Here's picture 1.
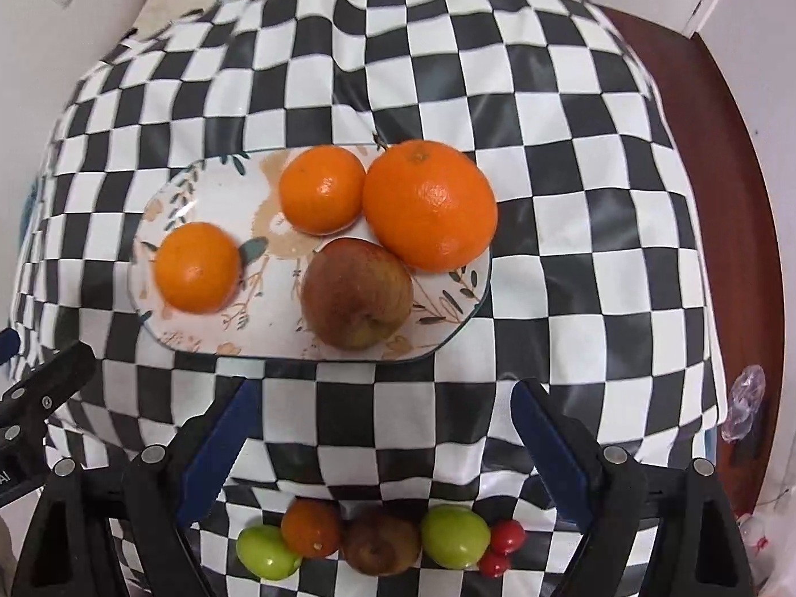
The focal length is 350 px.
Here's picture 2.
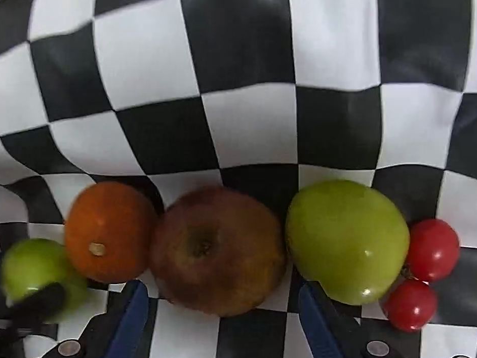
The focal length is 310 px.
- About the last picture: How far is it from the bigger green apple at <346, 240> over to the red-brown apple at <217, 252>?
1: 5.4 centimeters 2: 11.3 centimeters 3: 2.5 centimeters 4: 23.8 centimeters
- 1
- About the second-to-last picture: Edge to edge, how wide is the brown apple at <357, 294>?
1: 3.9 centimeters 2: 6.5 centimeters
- 2
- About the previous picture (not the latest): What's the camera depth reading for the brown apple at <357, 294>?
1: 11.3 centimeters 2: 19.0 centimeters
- 2
